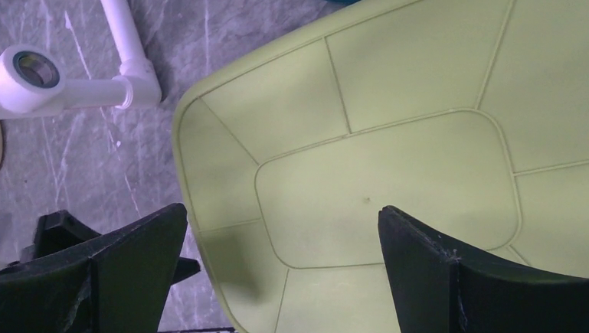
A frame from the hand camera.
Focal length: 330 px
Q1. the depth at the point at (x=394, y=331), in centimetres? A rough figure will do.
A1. Around 23 cm.

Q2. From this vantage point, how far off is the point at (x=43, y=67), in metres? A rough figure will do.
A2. The point at (x=43, y=67) sits about 0.23 m away.

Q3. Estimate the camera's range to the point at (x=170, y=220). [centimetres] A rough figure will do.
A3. The point at (x=170, y=220) sits about 13 cm away.

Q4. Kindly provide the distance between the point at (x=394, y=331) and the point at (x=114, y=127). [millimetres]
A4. roughly 384 mm

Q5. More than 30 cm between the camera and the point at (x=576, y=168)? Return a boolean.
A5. False

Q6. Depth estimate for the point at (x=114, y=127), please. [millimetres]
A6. I'd say 413 mm.

